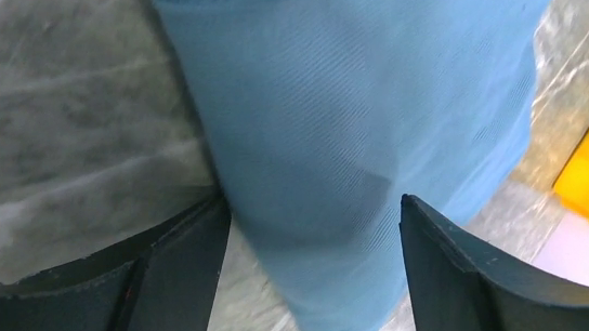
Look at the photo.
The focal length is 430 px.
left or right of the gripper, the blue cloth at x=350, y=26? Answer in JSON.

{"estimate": "right"}

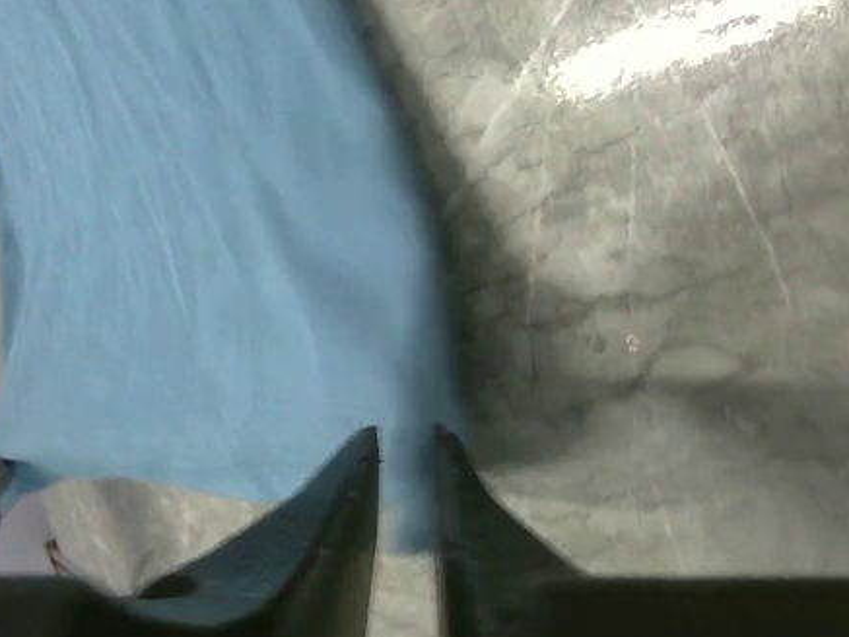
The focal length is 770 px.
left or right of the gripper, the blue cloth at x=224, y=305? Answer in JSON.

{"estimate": "left"}

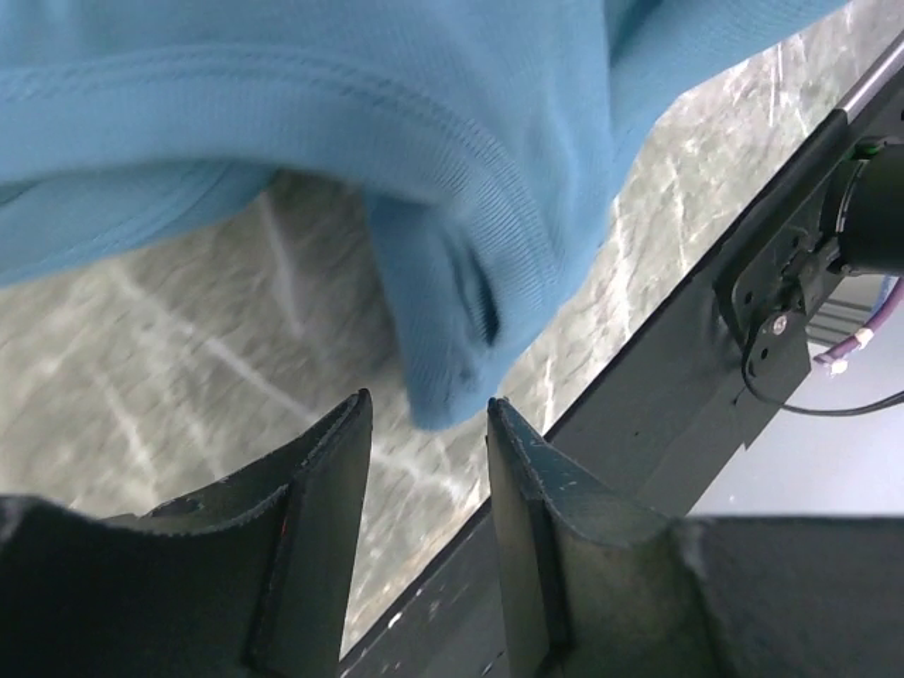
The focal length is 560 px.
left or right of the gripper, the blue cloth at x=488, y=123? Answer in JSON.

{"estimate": "right"}

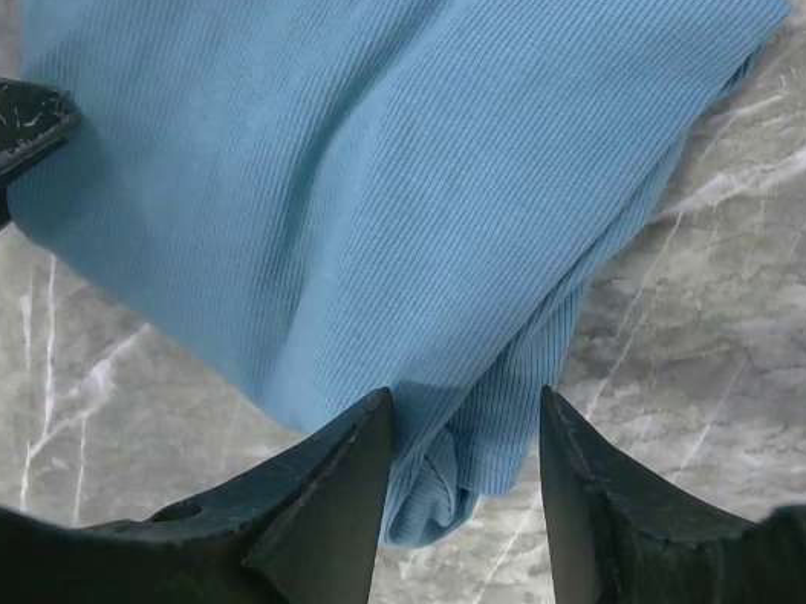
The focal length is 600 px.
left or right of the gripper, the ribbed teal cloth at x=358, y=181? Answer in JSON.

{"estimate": "left"}

